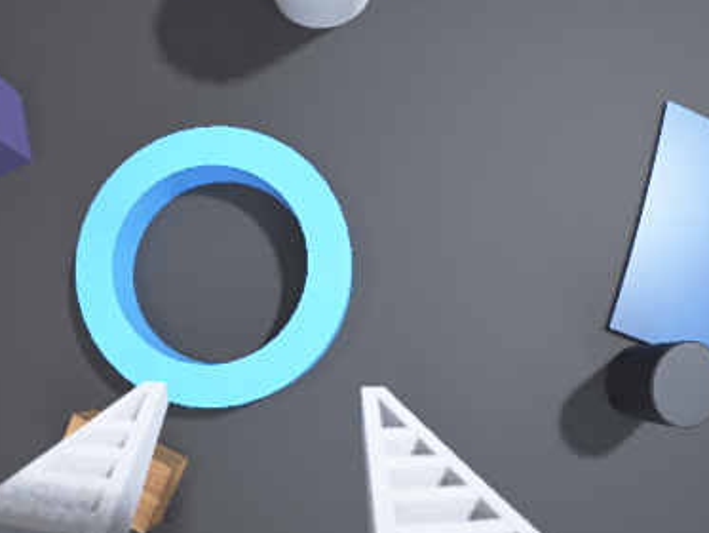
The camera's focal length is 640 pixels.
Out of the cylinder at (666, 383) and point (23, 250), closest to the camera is the cylinder at (666, 383).
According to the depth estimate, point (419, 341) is 250mm from the camera.
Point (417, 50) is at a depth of 268mm.
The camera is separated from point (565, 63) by 266mm.
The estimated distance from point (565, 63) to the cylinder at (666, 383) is 147mm.
